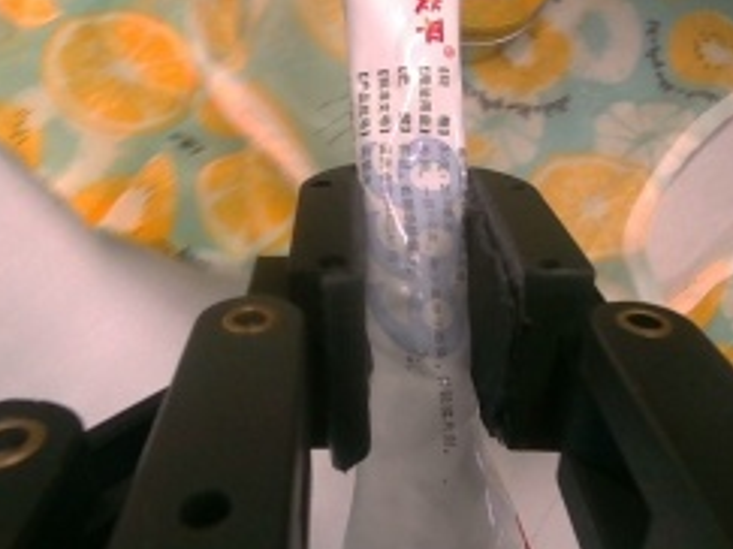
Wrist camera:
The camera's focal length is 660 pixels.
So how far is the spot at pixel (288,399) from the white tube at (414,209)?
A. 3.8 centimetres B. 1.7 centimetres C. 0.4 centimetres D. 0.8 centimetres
A.
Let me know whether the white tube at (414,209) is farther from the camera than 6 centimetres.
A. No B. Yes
B.
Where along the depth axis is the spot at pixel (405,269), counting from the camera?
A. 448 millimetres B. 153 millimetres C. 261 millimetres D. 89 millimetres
D.
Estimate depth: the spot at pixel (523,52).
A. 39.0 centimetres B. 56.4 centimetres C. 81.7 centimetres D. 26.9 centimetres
D.
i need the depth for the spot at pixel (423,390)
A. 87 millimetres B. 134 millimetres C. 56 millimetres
A.
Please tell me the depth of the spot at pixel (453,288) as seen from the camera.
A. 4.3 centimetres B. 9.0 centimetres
B.
